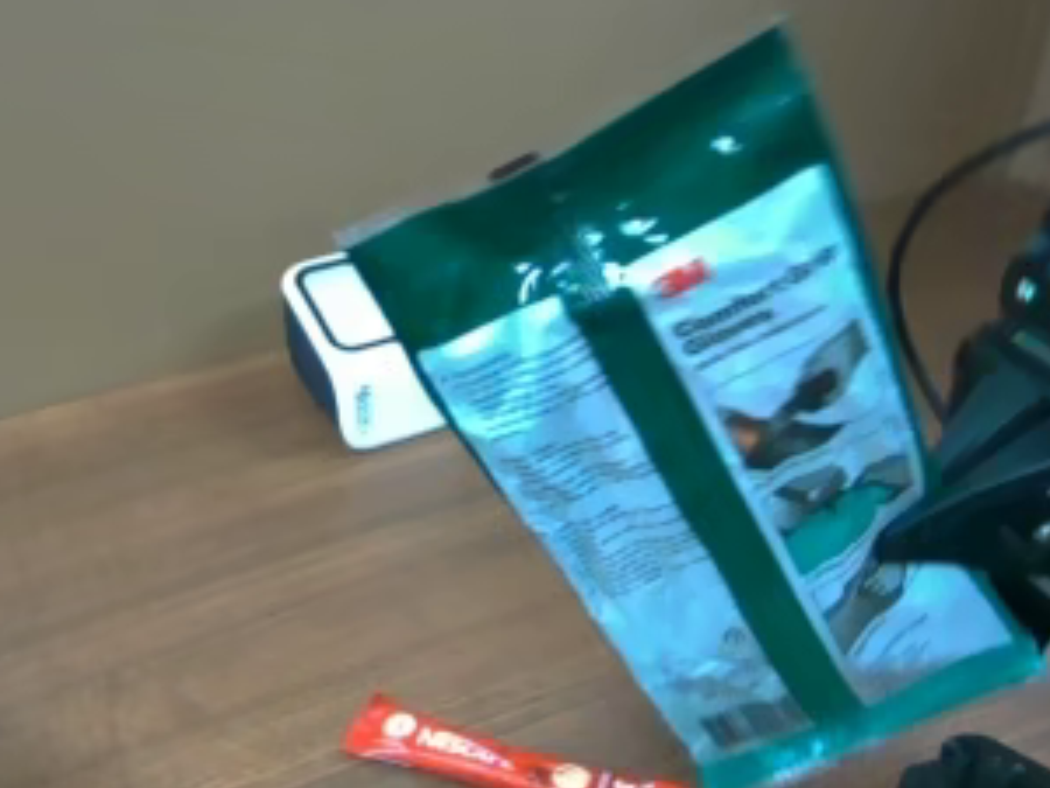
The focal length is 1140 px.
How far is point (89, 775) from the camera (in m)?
0.524
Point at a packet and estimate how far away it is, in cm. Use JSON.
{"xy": [628, 299], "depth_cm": 30.0}
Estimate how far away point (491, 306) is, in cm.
30.4
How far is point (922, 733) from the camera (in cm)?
52.7
